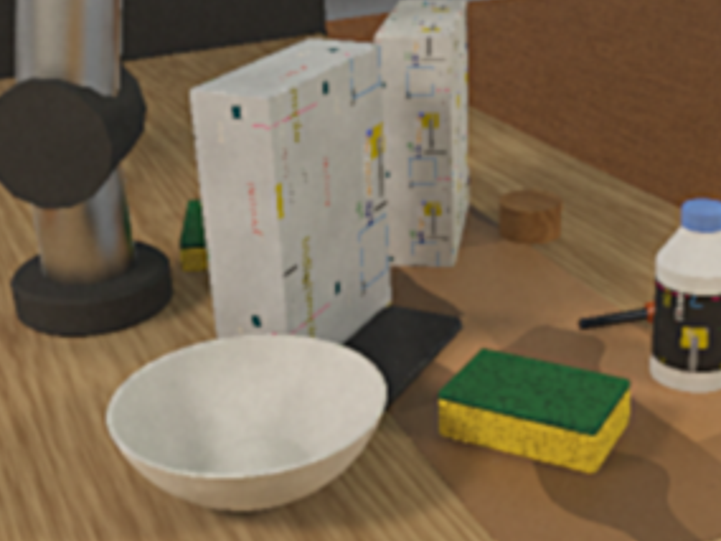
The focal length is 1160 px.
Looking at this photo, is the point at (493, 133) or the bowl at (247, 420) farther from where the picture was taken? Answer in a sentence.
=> In terms of distance to the camera, between the point at (493, 133) and the bowl at (247, 420) the larger belongs to the point at (493, 133).
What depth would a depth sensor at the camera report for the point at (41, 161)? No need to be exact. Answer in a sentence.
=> The point at (41, 161) has a depth from the camera of 89 cm.
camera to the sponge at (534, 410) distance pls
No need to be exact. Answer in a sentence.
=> From the lens, the sponge at (534, 410) is about 73 cm away.
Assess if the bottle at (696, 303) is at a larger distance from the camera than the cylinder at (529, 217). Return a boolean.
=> false
